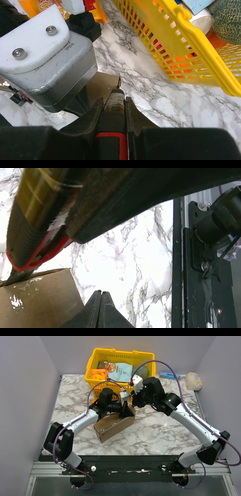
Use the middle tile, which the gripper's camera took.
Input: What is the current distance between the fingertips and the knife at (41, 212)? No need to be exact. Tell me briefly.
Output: The distance from the fingertips to the knife at (41, 212) is 98 millimetres.
